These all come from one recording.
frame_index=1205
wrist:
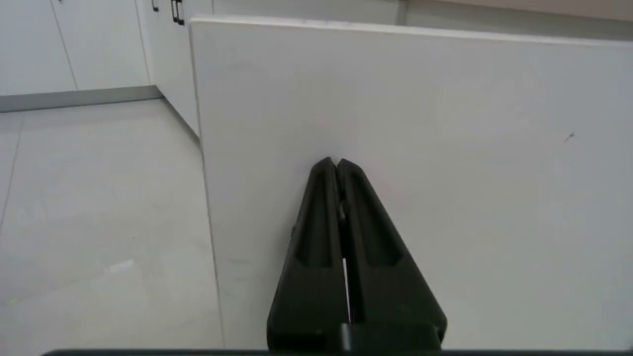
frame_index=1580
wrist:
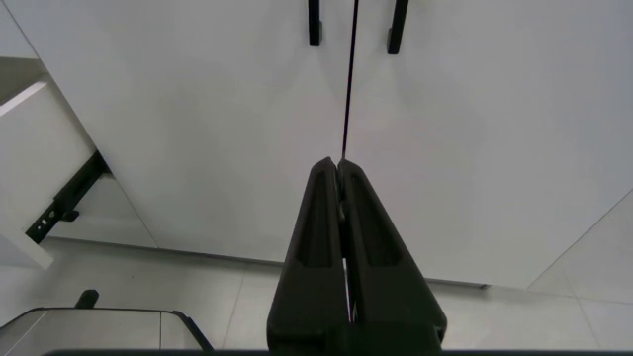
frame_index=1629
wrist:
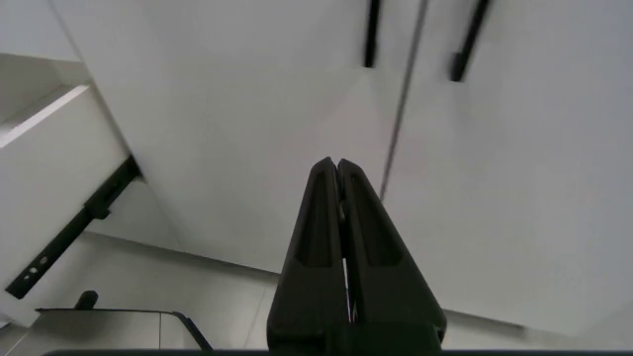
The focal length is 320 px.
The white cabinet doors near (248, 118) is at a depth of 39.6 cm.
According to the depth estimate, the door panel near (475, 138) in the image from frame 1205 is 12.6 cm from the camera.
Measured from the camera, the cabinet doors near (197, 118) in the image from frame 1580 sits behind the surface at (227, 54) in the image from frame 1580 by 7.7 cm.
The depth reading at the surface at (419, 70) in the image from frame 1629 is 30.2 cm.
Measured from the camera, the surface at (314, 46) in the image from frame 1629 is 30.7 cm away.
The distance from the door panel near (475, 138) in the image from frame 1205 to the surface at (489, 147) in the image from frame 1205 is 0.8 cm.
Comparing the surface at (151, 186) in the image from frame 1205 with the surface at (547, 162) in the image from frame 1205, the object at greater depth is the surface at (151, 186) in the image from frame 1205.
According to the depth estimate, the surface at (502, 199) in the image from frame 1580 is 48.5 cm from the camera.
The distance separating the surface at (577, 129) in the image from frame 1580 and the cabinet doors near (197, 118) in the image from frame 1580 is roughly 47.4 cm.
